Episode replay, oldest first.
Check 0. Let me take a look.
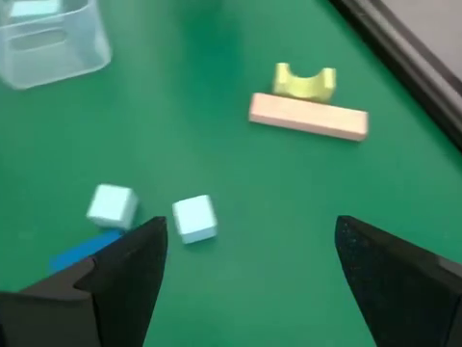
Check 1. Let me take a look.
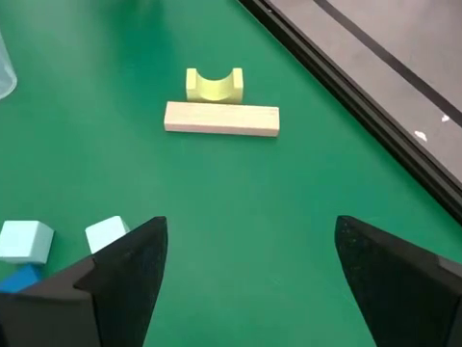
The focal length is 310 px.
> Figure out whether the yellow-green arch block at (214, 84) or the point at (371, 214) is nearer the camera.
The point at (371, 214) is the nearer one.
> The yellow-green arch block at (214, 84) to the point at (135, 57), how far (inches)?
Straight line: 4.6 inches.
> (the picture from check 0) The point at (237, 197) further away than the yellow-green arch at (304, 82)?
No
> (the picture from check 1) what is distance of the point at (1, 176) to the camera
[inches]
11.7 inches.
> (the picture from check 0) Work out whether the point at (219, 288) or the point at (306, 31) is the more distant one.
My answer is the point at (306, 31).
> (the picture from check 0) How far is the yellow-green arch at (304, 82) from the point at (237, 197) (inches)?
They're about 6.1 inches apart.
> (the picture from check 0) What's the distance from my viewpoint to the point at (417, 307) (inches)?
About 2.7 inches.
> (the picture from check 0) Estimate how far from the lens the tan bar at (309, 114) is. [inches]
It's about 13.0 inches away.
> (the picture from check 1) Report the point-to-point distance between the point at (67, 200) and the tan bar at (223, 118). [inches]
They're about 6.8 inches apart.
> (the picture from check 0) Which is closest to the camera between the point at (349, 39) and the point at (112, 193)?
It looks like the point at (112, 193) is nearer.
